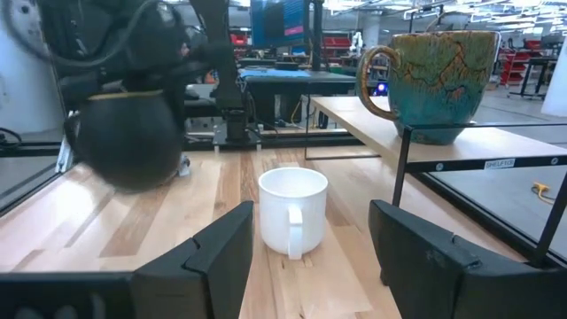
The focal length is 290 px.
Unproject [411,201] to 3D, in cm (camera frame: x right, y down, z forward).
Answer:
(22.3, 7.2, 50.4)

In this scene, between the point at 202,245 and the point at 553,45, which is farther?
the point at 553,45

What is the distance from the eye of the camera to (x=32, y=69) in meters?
3.25

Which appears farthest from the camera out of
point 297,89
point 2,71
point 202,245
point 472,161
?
point 2,71

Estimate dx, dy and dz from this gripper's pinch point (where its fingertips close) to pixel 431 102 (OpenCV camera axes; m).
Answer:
(0.140, -0.078, 0.183)

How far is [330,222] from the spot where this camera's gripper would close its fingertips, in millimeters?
347

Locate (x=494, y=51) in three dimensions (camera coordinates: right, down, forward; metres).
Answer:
(0.201, -0.104, 0.272)

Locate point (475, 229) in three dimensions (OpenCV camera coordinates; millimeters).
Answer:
(286, 102, 427)

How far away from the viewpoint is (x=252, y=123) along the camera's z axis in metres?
0.79

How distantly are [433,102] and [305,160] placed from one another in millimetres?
412

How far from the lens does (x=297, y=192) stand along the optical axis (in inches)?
15.68

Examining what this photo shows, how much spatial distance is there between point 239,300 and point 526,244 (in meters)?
0.43

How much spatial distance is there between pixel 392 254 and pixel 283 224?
257mm

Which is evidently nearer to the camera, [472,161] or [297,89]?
[472,161]

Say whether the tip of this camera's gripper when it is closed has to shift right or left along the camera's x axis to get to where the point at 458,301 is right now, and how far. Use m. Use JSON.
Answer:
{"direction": "right", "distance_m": 0.026}

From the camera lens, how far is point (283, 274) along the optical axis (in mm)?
338

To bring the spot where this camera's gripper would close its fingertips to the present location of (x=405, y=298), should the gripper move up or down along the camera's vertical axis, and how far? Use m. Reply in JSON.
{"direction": "down", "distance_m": 0.020}

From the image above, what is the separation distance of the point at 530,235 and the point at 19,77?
442.3 centimetres

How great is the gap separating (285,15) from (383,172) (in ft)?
2.34

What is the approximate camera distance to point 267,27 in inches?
47.00

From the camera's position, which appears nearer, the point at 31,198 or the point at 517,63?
the point at 31,198

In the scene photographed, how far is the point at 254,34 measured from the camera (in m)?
1.33

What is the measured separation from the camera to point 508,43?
4524 mm

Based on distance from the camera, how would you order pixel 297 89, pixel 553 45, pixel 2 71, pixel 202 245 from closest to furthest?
pixel 202 245 < pixel 297 89 < pixel 2 71 < pixel 553 45

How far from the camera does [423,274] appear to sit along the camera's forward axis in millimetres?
71

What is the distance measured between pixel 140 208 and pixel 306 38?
29.68 inches

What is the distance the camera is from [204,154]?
28.17 inches
